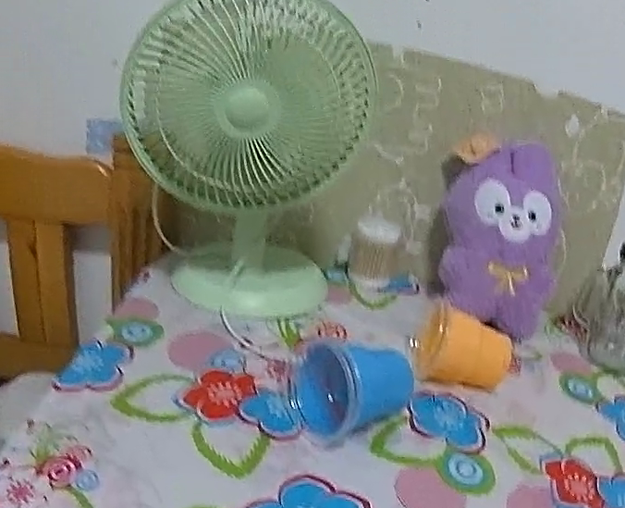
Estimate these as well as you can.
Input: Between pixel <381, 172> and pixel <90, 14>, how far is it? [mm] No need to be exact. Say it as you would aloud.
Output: Four hundred nineteen millimetres.
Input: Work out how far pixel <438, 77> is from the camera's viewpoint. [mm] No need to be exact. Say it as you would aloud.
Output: Six hundred forty-five millimetres.
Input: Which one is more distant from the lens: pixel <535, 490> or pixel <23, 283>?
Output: Pixel <23, 283>.
